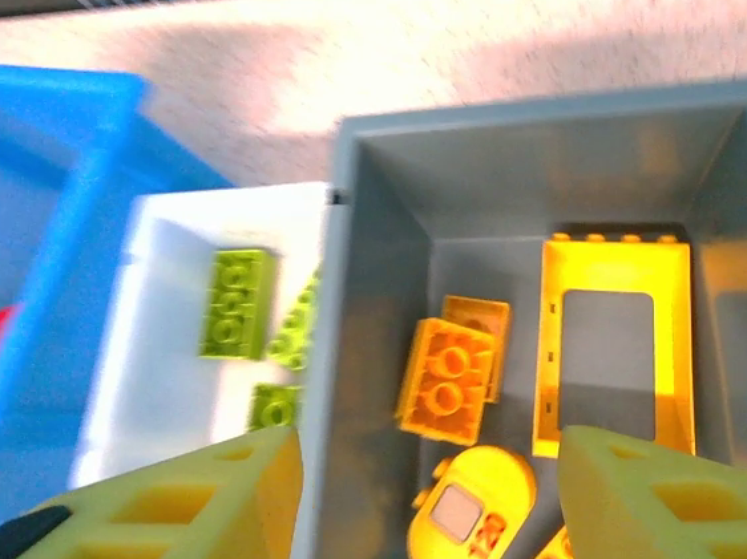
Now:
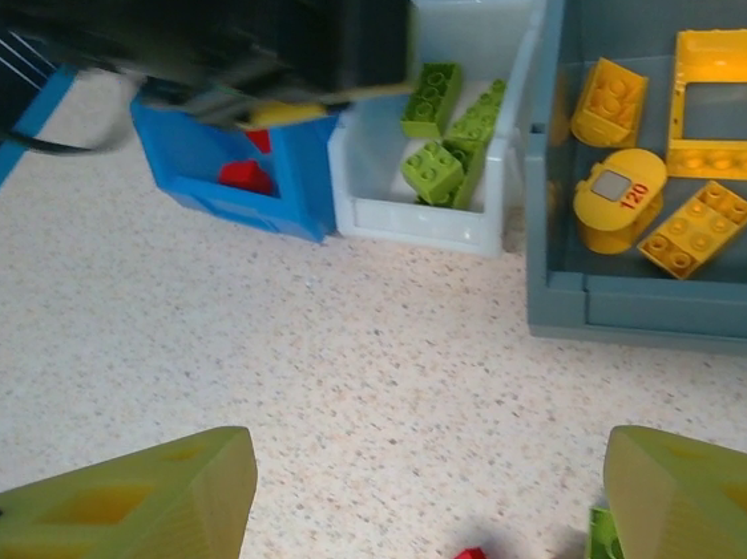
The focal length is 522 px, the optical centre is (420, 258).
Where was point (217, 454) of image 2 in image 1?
on the gripper
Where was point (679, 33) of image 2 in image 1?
[548, 243]
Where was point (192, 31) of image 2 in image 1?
moved
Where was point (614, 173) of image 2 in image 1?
[462, 489]
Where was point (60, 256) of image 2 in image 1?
out of view
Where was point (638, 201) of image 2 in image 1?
[492, 545]
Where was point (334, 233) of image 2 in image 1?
hidden
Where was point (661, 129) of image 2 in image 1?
[534, 360]
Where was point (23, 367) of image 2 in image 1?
out of view
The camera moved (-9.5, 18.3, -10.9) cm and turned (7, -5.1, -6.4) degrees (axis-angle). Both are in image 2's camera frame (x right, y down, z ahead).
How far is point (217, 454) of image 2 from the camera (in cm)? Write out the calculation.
Same point in image 1: it moves with the camera, so can't triangulate
Estimated depth: about 7.8 cm
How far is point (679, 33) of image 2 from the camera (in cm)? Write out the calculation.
Same point in image 1: (548, 243)
Lens distortion: small
Without the rotation = (548, 243) rotated by (-7, 5.1, 6.4) degrees = (597, 325)
Disparity in y = 325 - 33 = 292 px
Pixels from centre = 325 - 258 = 67 px
Depth = (focal length * move down - pixels from centre * move ahead) / disparity = (522 * 18.3 - 67 * (-10.9)) / 292 = (9552.6 - (-730.3)) / 292 = 10282.9 / 292 = 35.2 cm
